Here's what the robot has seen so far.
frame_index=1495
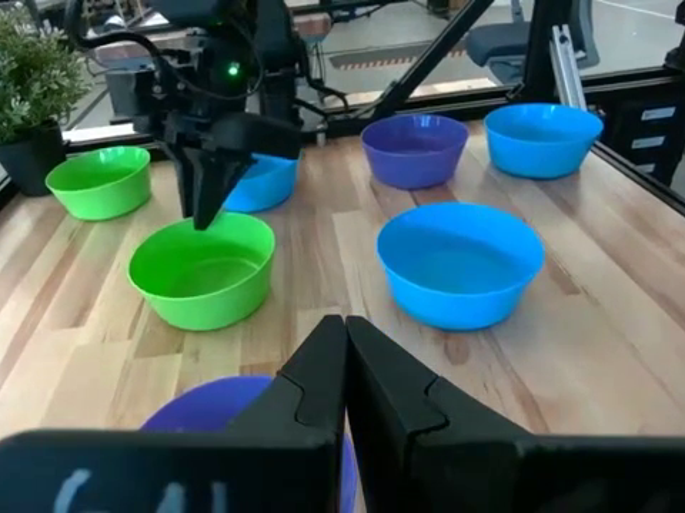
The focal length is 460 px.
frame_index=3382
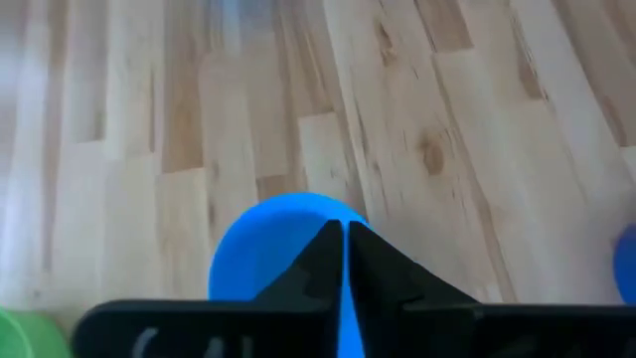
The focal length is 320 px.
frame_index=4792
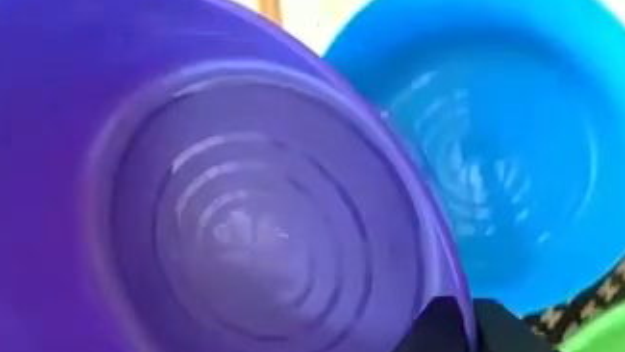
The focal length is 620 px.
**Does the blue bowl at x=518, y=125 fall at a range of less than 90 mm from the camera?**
No

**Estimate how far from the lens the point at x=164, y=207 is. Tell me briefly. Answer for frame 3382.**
About 276 mm.

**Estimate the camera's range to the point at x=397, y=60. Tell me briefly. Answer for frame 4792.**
Close to 223 mm.

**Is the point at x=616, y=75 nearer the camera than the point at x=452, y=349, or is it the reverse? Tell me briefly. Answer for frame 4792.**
It looks like the point at x=452, y=349 is nearer.

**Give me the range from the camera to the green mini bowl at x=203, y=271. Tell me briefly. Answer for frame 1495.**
I'd say 420 mm.

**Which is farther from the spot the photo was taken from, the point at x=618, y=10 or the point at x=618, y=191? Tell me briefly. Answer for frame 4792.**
My answer is the point at x=618, y=10.

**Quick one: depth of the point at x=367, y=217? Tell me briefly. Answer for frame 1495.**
Somewhere near 482 mm.

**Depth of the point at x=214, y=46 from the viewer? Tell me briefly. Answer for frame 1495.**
353 mm, roughly.

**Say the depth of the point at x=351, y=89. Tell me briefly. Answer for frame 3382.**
Somewhere near 298 mm.

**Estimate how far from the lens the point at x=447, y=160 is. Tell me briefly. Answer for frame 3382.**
274 mm.

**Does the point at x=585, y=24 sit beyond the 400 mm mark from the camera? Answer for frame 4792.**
No

